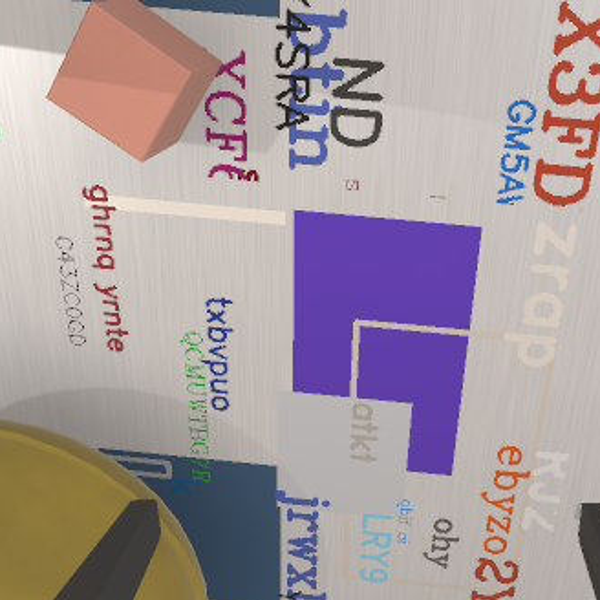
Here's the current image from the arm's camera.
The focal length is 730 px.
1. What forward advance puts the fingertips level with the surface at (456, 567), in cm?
11.4cm.
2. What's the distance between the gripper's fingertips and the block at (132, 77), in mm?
137mm.
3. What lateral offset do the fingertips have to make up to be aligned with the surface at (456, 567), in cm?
2.9cm to the right.
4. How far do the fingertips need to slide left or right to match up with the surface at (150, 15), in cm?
6.9cm to the left.
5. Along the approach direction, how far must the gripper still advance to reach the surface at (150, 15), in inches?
4.2in.
